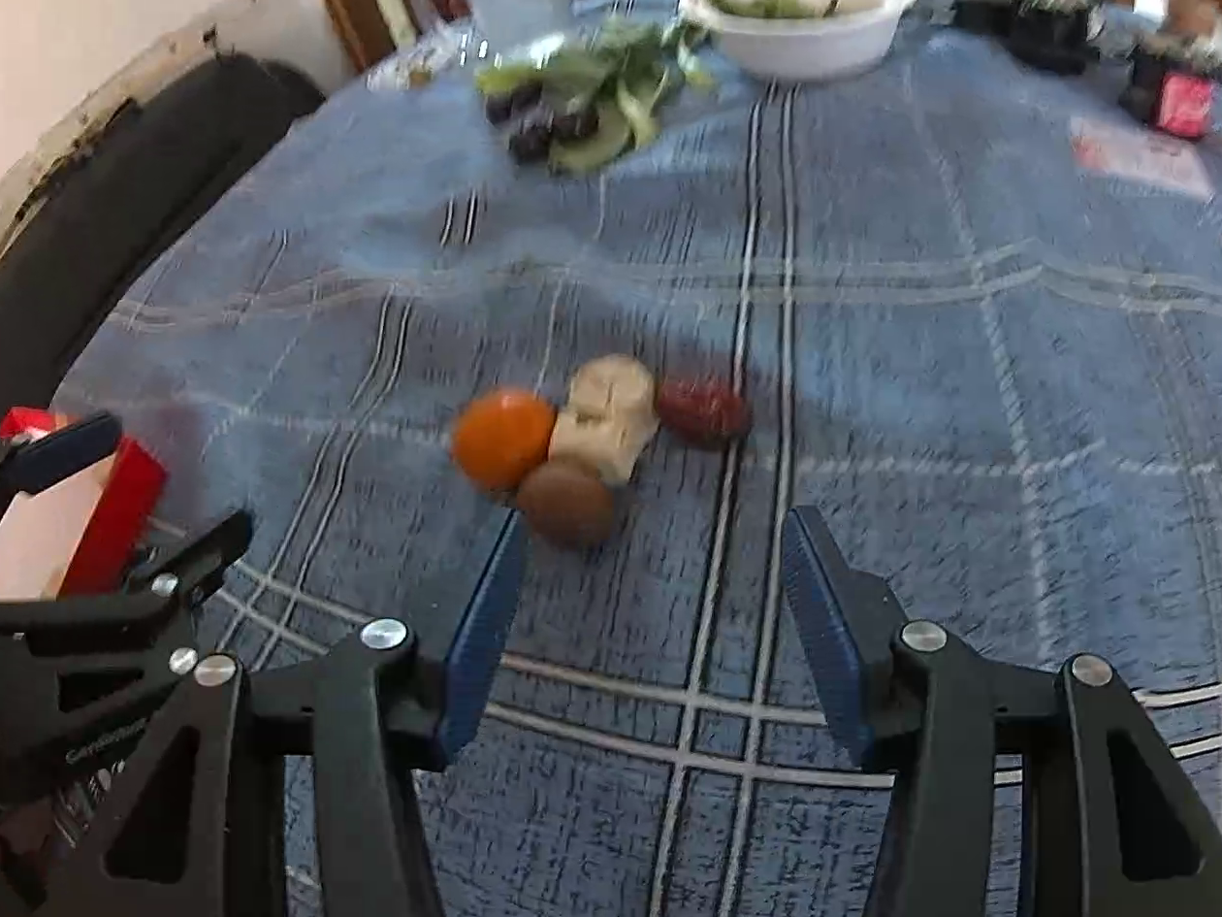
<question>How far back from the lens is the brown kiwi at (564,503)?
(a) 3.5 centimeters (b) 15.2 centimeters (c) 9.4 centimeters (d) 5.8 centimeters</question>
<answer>(b)</answer>
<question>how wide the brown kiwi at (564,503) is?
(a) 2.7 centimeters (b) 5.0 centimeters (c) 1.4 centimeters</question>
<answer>(a)</answer>
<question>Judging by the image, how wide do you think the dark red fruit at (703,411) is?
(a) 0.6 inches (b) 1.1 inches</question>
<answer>(b)</answer>
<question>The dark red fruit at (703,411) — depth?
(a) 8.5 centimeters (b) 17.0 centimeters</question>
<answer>(b)</answer>
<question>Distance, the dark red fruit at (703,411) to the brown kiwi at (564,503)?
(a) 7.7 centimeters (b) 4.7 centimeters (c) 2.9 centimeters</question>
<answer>(b)</answer>
